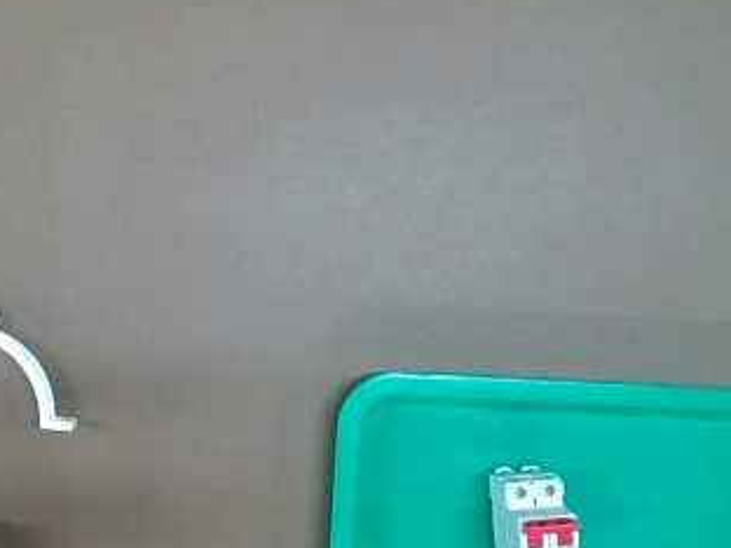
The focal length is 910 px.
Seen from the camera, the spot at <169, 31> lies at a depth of 59 cm.
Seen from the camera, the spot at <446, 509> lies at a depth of 61 cm.
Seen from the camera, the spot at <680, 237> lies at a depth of 63 cm.
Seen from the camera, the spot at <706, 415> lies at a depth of 62 cm.
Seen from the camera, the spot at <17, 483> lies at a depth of 57 cm.
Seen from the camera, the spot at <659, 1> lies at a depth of 62 cm.
